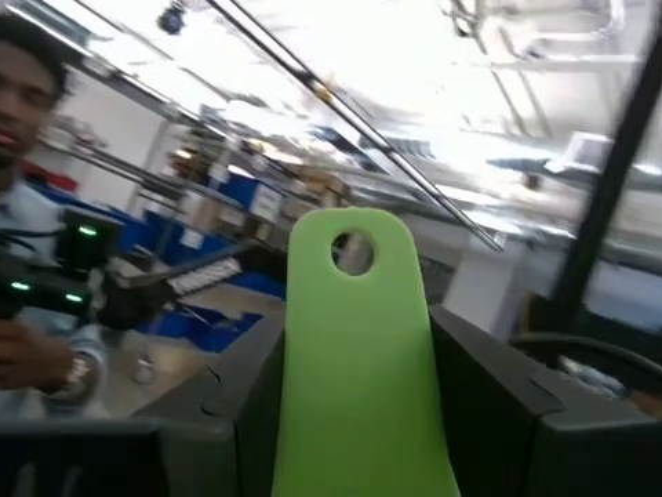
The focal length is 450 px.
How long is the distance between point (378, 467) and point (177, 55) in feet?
15.633

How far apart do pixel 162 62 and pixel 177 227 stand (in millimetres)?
2275

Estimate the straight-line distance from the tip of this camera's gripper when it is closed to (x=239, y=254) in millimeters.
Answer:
608

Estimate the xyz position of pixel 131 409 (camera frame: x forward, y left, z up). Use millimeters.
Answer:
(2488, 1149, -925)

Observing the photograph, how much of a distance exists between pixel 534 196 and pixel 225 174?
10.602 feet

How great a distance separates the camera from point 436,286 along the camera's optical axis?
5.378 metres

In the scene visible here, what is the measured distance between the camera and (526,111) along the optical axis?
361.9cm

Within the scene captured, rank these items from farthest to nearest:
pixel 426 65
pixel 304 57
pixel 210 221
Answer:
pixel 304 57 > pixel 426 65 > pixel 210 221

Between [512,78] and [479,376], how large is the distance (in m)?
3.689

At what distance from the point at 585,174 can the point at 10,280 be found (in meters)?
4.020

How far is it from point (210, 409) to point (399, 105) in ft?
14.143

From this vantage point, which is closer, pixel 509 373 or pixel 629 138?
pixel 509 373

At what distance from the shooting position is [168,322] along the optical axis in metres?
3.116

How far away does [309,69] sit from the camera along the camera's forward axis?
3.793m

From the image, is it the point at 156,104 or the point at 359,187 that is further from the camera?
the point at 359,187

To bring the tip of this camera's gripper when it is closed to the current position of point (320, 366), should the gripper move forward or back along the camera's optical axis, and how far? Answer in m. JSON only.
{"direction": "back", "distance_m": 0.023}

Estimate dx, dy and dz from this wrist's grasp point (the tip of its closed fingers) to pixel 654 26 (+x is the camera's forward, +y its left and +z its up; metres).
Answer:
(0.466, -0.396, 0.294)

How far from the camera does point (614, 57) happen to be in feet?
9.032

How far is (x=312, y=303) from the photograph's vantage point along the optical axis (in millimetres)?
92

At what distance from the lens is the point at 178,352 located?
3226mm

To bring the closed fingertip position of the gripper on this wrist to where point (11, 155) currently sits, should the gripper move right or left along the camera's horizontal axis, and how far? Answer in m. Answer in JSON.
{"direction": "left", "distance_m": 0.420}

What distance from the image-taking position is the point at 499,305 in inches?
198.91

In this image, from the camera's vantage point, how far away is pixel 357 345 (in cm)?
8.8

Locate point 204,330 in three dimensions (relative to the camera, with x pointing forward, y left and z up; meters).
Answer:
(3.245, 0.935, -0.606)

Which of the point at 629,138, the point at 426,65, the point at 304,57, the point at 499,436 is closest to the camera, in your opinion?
the point at 499,436

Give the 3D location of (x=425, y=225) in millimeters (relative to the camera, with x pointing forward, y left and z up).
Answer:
(5523, -1141, 276)

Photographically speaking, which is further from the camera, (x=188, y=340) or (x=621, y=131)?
(x=188, y=340)
